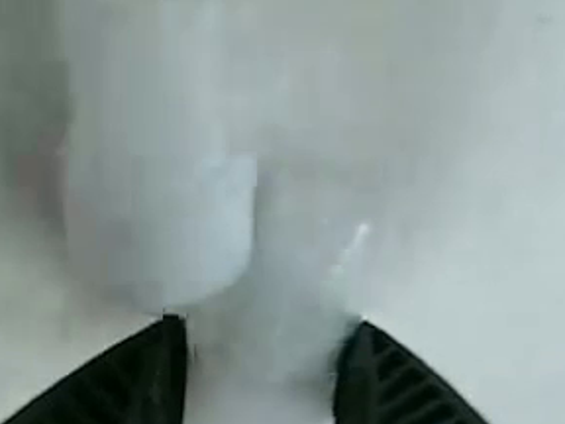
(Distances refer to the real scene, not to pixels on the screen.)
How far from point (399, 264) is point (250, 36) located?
39mm

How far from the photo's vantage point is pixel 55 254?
12.3cm

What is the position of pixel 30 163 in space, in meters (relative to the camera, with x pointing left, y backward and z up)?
(0.034, -0.118, 0.006)

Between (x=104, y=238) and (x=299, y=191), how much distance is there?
27 mm

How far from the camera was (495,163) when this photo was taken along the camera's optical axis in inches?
4.93

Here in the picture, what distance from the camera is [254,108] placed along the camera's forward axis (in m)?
0.119

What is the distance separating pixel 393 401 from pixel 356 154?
0.034 metres

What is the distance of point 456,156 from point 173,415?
5.5cm

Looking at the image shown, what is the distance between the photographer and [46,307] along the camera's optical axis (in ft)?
0.413

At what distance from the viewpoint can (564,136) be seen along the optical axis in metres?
0.125

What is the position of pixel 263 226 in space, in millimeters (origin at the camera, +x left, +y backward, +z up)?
(3, -123, -2)

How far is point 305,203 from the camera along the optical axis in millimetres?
123

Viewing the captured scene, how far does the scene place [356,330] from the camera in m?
0.129

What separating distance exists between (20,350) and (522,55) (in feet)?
0.268

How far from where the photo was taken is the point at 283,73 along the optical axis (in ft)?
0.387

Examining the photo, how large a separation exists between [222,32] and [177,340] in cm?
4.4

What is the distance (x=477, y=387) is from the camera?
5.43 inches

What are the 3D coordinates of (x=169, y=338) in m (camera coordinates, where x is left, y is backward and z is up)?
(0.016, -0.125, -0.018)
